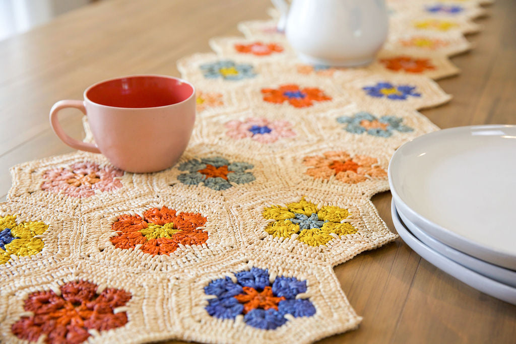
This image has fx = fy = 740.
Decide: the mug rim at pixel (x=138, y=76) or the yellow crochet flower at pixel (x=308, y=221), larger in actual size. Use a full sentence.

In reality, between the mug rim at pixel (x=138, y=76) and the yellow crochet flower at pixel (x=308, y=221), the bigger object is the mug rim.

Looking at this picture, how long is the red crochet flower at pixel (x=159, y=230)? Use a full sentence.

Lengthwise, the red crochet flower at pixel (x=159, y=230) comes in at around 2.9in.

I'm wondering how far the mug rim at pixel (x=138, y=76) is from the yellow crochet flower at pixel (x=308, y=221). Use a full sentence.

Taking depth into account, the yellow crochet flower at pixel (x=308, y=221) and the mug rim at pixel (x=138, y=76) are 8.5in apart.

